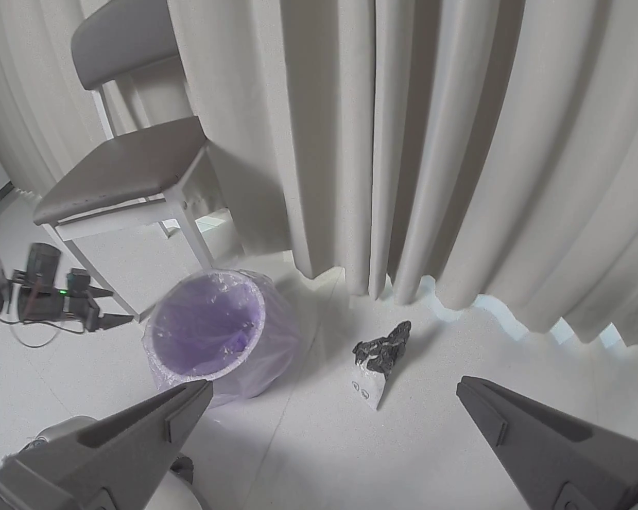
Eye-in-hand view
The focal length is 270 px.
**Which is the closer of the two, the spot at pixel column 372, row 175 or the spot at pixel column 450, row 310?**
spot at pixel column 372, row 175

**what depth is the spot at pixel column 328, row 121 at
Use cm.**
47.6

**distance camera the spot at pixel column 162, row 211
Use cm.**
45.1

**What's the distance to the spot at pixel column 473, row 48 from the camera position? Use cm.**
25.5

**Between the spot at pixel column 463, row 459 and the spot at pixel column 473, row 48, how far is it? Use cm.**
72.6

